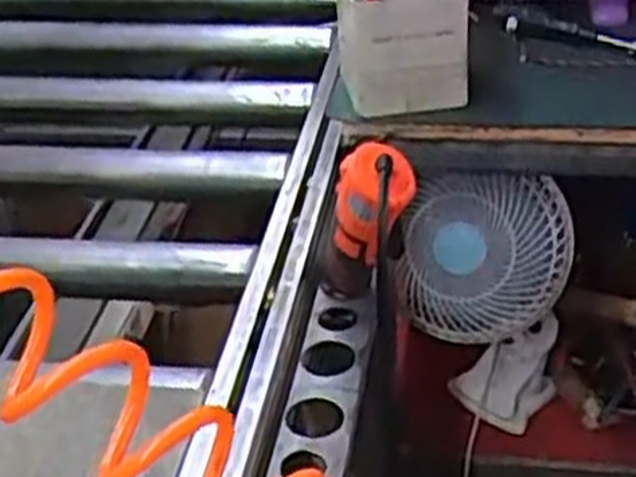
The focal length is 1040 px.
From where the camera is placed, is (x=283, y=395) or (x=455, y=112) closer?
(x=283, y=395)

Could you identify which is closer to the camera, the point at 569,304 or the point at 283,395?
the point at 283,395

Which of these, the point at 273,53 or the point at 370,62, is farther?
the point at 273,53

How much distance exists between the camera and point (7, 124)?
1.10 meters

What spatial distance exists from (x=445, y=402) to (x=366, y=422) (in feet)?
0.30

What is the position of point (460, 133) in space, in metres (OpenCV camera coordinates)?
(0.125, -0.091, 0.894)

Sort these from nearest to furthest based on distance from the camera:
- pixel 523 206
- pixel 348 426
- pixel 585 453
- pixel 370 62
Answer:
pixel 348 426 → pixel 370 62 → pixel 523 206 → pixel 585 453

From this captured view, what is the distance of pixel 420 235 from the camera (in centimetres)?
100.6

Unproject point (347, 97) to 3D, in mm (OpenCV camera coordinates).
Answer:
(27, -128, 934)

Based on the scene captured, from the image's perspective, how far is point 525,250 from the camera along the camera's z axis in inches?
40.02

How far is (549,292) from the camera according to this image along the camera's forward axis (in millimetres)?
1039

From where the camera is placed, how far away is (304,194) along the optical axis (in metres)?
0.87

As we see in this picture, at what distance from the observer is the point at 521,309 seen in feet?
3.43

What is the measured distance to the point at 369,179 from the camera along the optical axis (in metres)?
0.65

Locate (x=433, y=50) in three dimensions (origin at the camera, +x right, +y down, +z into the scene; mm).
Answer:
(98, -160, 867)

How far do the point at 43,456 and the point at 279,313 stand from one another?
18.5cm

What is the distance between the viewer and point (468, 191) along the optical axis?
968 mm

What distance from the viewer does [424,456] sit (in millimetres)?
1157

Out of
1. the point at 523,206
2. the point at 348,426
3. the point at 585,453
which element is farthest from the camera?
the point at 585,453

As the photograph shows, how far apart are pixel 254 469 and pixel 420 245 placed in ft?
1.34

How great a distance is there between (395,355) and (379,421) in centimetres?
7.5

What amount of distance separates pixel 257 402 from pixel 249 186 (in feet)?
0.98

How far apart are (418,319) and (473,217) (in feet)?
0.47
